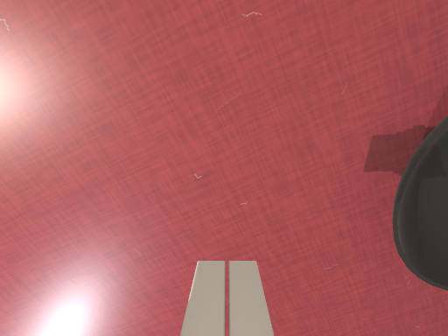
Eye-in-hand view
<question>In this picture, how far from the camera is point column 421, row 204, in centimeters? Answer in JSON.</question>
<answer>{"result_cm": 20.1}</answer>
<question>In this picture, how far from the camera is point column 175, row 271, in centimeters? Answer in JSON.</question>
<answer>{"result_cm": 22.0}</answer>
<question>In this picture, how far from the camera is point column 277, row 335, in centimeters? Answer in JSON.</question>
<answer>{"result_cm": 25.3}</answer>
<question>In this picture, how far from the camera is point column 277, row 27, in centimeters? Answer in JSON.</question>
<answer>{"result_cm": 15.6}</answer>
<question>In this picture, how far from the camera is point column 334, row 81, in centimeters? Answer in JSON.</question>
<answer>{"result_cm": 16.9}</answer>
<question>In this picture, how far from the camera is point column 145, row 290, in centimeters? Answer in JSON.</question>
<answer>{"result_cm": 22.6}</answer>
